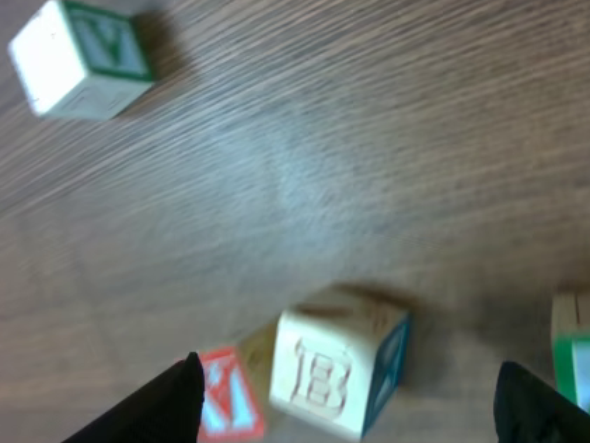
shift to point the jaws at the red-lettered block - Left 3.5cm and down 4.3cm.
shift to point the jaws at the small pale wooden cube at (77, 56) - Left 9.1cm and up 5.7cm.
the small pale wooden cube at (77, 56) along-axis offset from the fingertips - 8.6cm.
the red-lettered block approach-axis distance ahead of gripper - 3.0cm.
